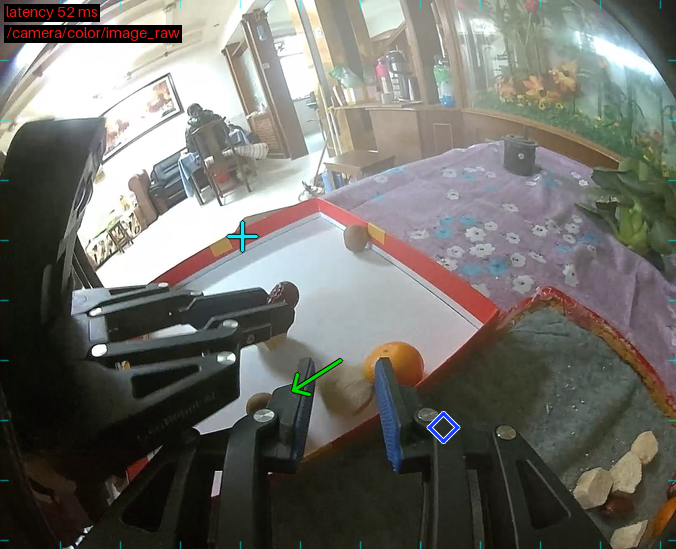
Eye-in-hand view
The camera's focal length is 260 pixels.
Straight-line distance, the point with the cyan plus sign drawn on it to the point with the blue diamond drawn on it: 11.4 inches.
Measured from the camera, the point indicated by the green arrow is 3.5 inches away.
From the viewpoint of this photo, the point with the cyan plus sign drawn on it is 11.4 inches away.
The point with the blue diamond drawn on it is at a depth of 2.7 inches.
